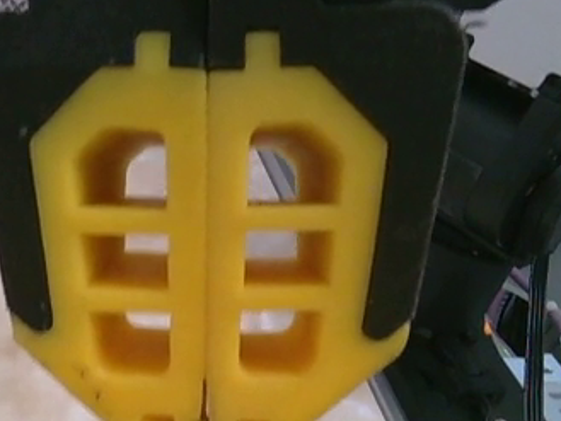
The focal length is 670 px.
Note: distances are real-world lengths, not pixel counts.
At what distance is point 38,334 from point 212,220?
0.091 feet

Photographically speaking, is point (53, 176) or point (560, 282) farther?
point (560, 282)

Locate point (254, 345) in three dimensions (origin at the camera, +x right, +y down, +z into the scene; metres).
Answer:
(-0.004, 0.018, 0.091)

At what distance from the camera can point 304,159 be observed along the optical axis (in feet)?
0.27

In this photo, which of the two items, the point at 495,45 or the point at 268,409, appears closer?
the point at 268,409

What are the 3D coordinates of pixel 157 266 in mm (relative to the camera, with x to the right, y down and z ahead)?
(-16, 7, 84)

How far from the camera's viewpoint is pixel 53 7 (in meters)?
0.07

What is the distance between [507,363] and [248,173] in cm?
33.6

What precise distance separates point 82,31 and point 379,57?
0.03 m

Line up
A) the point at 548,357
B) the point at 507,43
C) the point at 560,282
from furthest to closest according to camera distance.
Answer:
1. the point at 560,282
2. the point at 548,357
3. the point at 507,43

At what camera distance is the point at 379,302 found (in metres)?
0.08

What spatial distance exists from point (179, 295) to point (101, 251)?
0.038 ft

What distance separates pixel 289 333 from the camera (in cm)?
9.3

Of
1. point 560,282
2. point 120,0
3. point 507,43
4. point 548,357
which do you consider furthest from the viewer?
point 560,282

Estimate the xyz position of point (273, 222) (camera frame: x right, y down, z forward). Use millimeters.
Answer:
(-1, 1, 79)

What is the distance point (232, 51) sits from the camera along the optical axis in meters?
0.07

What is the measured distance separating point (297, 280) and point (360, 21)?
3.1 cm

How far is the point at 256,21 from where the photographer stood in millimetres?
70

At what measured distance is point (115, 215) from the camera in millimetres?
77

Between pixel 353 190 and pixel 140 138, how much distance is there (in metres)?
0.03

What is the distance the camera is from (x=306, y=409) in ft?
0.29

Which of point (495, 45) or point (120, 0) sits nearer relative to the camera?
point (120, 0)

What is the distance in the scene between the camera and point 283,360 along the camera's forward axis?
0.09m
